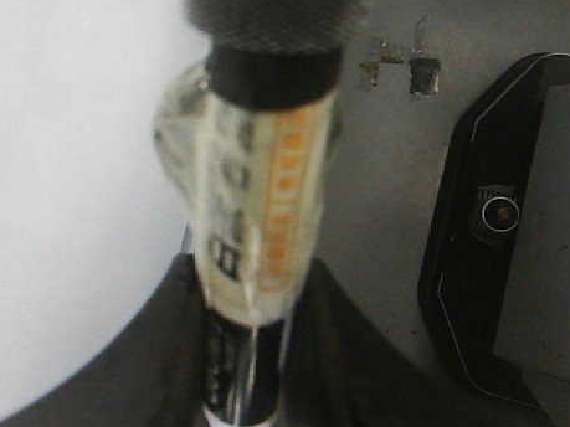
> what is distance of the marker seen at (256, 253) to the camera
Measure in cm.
9.6 centimeters.
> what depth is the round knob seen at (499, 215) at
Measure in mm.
863 millimeters.
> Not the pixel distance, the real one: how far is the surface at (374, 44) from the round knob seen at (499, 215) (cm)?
36.8 centimeters.
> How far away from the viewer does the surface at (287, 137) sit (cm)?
8.1 centimeters.
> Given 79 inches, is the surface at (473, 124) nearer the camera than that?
Yep.
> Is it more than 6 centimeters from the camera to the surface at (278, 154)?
Yep.
